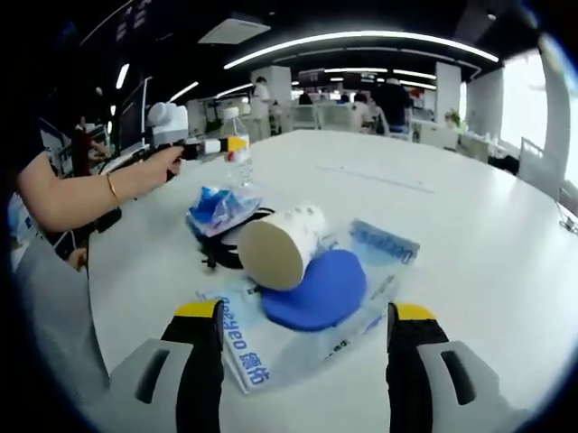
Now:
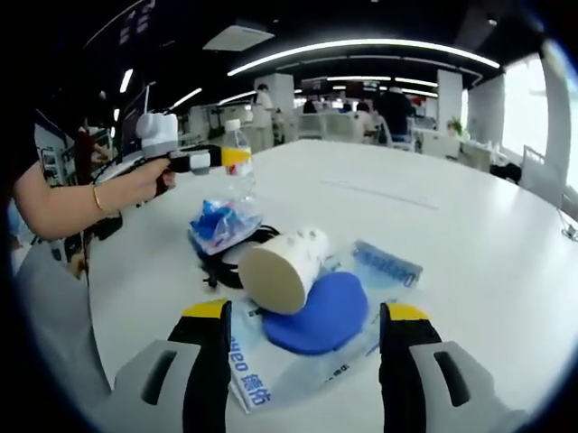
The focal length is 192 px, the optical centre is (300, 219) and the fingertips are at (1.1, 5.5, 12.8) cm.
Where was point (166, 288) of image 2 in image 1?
[165, 272]
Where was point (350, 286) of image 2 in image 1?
[348, 263]
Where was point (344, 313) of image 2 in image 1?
[342, 289]
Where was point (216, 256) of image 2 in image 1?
[215, 238]
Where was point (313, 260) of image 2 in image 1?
[311, 234]
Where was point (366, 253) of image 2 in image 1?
[363, 232]
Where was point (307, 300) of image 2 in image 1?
[305, 276]
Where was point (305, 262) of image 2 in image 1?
[303, 235]
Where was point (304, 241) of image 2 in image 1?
[302, 216]
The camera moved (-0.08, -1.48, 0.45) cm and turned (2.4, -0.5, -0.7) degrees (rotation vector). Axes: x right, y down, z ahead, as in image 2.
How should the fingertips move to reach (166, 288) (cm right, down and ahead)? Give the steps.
Same point in image 1: (165, 272)
Lens distortion: too large to triangulate
Estimated depth ≈ 20.2 cm
Right of the camera ≈ -18.4 cm
Down from the camera ≈ 9.4 cm
From the fingertips = (right, down, depth) − fingertips = (-18.4, 9.4, 20.2) − (1.1, 5.5, 12.8) = (-19.5, 3.9, 7.4) cm
If I closed now, would that point be between the fingertips? no
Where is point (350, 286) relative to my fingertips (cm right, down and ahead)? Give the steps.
Same point in image 1: (348, 263)
Lens distortion: too large to triangulate
Estimated depth ≈ 18.6 cm
Right of the camera ≈ 5.2 cm
Down from the camera ≈ 7.0 cm
From the fingertips = (right, down, depth) − fingertips = (5.2, 7.0, 18.6) − (1.1, 5.5, 12.8) = (4.1, 1.5, 5.8) cm
If I closed now, would that point be between the fingertips? no
